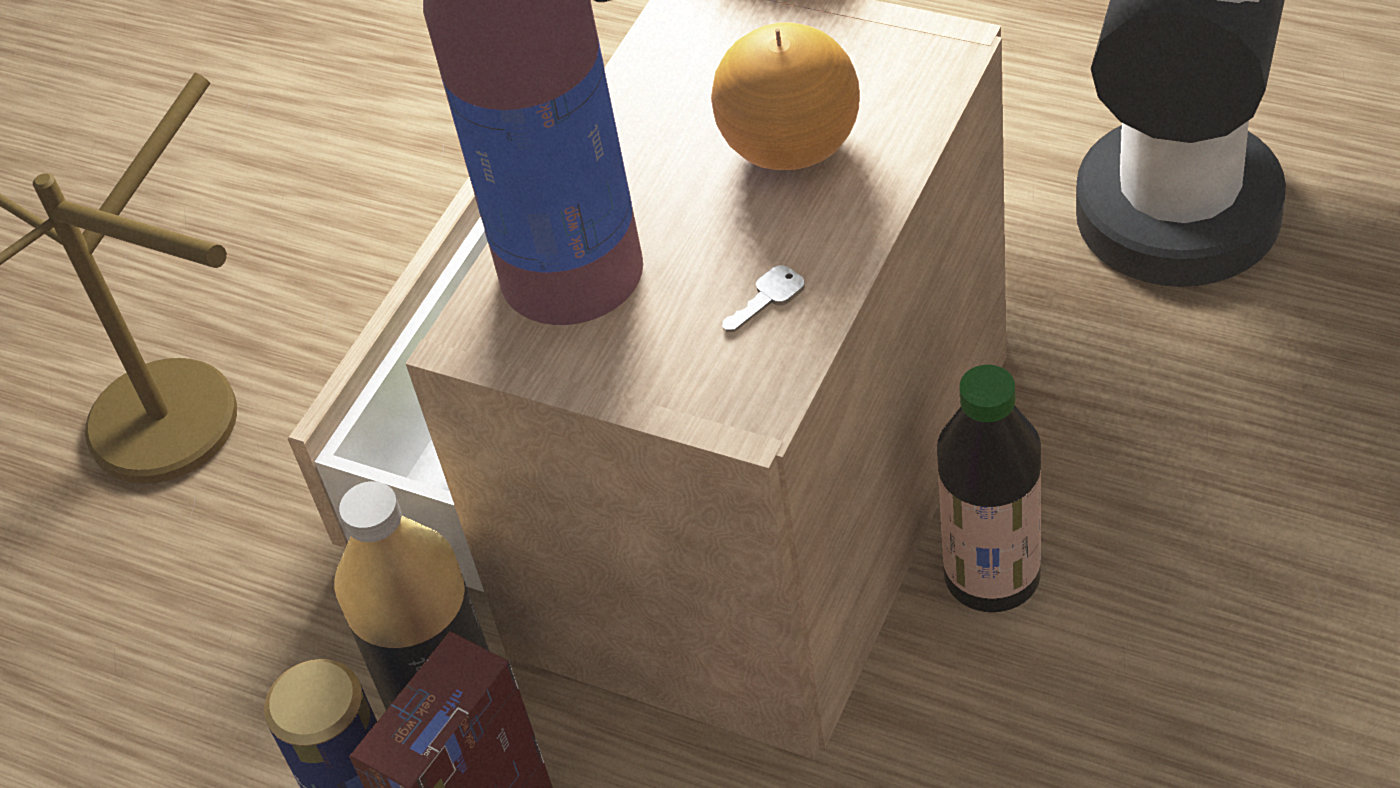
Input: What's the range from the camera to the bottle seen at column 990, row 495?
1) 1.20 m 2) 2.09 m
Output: 1
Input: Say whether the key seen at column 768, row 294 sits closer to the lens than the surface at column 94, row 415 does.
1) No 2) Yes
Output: 2
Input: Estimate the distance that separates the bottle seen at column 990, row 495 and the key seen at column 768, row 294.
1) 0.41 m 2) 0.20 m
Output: 2
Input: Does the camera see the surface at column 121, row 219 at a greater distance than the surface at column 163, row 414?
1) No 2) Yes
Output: 1
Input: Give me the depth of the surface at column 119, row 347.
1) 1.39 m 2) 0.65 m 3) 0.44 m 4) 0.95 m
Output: 1
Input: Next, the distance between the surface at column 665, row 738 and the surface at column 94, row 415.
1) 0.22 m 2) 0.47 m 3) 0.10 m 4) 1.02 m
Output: 2
